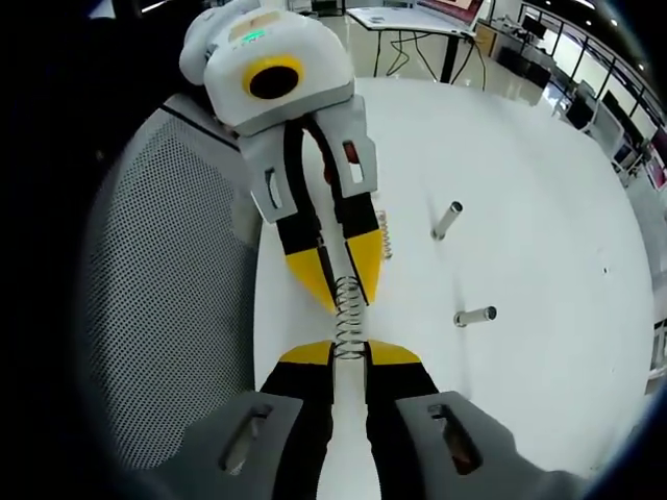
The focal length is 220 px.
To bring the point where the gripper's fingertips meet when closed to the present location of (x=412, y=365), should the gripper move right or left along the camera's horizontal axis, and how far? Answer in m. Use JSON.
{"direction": "right", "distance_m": 0.024}

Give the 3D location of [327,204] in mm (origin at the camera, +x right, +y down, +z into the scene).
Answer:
(-17, -48, 255)

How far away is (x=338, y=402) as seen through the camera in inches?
6.66

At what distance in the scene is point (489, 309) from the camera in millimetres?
141

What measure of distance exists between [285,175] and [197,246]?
133 mm

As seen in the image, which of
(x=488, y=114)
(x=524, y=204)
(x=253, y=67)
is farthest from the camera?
(x=488, y=114)

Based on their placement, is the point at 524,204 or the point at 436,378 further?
the point at 524,204

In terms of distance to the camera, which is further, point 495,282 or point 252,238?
point 252,238

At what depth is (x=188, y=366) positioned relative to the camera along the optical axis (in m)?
0.14

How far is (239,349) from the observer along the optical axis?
0.20 meters

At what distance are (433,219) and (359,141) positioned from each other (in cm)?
15.7

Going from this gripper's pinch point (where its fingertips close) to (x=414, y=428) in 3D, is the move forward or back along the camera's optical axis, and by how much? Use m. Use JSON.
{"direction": "back", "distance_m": 0.084}

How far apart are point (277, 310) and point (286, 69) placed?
0.20m

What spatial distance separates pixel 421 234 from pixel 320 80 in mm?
191

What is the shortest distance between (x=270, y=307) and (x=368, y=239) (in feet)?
0.45

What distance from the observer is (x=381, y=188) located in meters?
0.26

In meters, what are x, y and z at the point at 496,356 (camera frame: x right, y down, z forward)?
(0.165, 0.118, 0.171)

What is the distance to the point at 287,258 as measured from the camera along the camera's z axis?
133mm

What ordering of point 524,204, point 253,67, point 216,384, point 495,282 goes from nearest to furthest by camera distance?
1. point 253,67
2. point 216,384
3. point 495,282
4. point 524,204

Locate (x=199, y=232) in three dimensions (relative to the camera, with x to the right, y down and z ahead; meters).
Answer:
(-0.144, -0.014, 0.190)

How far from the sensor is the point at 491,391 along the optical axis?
0.16 metres

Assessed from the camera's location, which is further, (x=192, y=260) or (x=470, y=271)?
(x=470, y=271)

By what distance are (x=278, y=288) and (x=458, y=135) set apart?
0.35 metres

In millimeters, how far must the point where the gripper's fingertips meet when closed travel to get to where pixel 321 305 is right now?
87

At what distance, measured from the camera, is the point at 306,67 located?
72mm

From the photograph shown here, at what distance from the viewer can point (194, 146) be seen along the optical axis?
0.591ft

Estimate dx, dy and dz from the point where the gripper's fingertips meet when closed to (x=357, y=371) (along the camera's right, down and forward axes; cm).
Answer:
(1.1, 5.5, 5.6)
